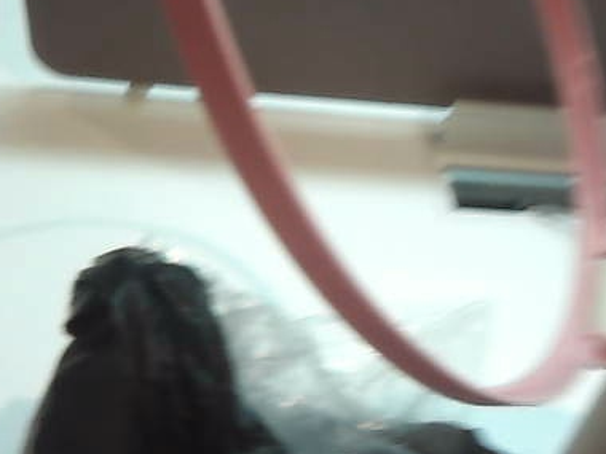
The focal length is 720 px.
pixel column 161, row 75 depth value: 737 millimetres
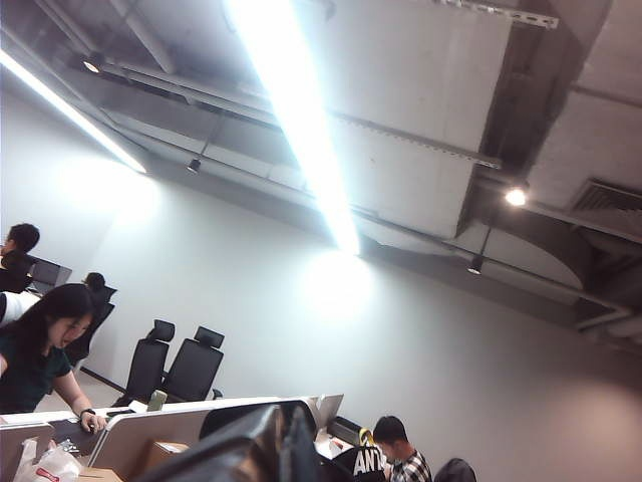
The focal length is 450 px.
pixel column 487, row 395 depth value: 4699 millimetres
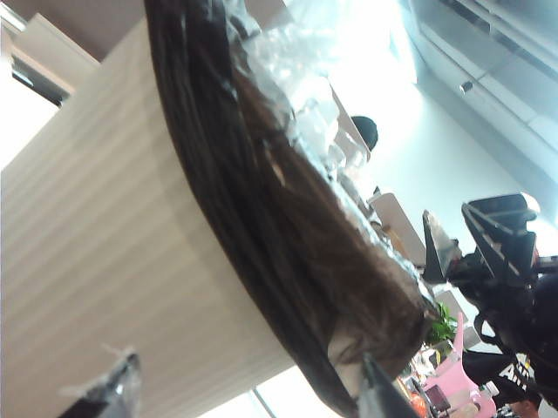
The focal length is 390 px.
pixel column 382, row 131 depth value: 5910 millimetres
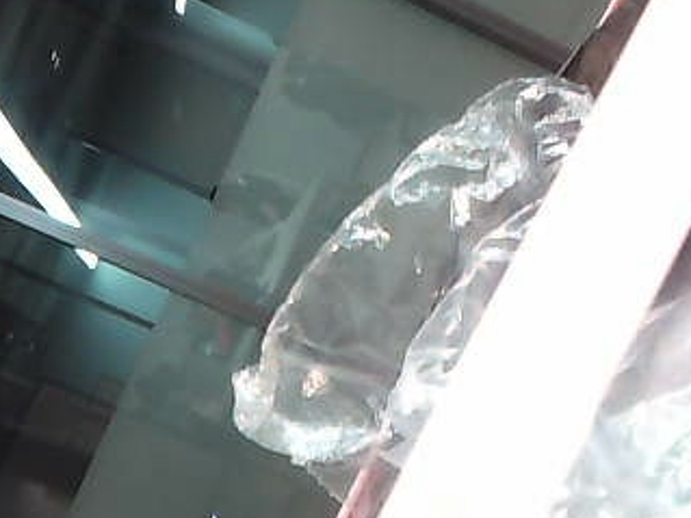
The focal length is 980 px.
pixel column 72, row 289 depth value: 3166 millimetres
